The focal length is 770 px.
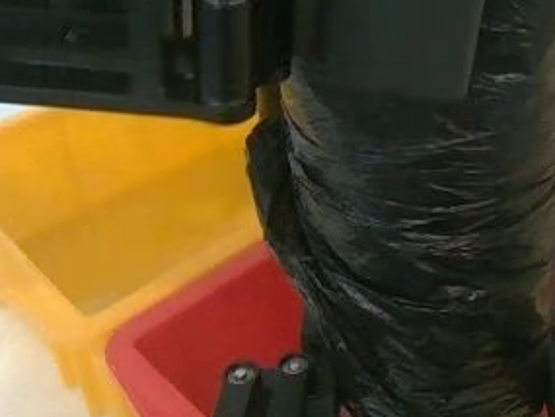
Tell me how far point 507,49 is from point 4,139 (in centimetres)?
35.2

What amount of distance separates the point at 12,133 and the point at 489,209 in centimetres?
34.0

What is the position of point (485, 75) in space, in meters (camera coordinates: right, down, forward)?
(0.029, -0.018, 0.102)

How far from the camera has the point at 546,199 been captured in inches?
4.83

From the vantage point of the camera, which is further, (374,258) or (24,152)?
(24,152)

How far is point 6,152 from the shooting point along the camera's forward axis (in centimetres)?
41.3

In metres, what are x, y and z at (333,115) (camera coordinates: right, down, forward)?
(0.008, -0.013, 0.111)

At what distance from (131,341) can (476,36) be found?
20.2 centimetres

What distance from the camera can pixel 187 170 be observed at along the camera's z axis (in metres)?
0.46

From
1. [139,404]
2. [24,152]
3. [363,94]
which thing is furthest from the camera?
[24,152]

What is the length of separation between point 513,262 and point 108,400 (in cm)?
22.5

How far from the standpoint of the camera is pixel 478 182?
113 millimetres

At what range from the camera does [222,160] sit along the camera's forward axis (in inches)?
18.08

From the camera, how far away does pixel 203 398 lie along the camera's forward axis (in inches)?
11.57

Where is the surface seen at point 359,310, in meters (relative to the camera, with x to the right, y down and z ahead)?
(0.015, 0.018, 0.137)

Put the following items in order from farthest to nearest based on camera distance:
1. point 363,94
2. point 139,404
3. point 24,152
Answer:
point 24,152
point 139,404
point 363,94

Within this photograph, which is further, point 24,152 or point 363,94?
point 24,152

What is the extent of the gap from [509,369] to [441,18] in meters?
0.07

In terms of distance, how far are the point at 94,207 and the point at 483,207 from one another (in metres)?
0.36

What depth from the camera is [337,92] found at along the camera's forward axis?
106 mm

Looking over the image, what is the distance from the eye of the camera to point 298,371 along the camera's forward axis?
5.88 inches

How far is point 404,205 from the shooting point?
0.12m
